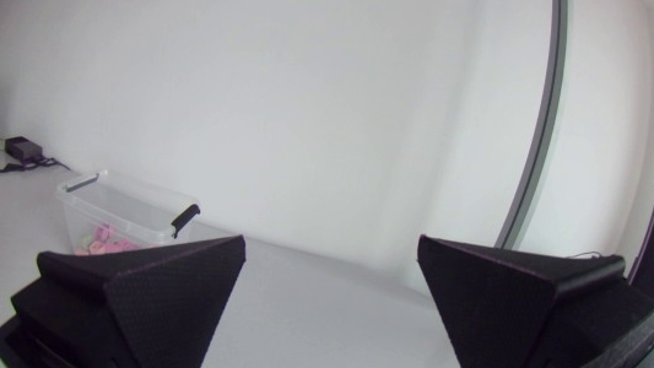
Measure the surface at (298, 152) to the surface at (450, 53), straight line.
Roughly 544mm.
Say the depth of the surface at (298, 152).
Roughly 774mm.
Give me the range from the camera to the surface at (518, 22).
Roughly 675mm.
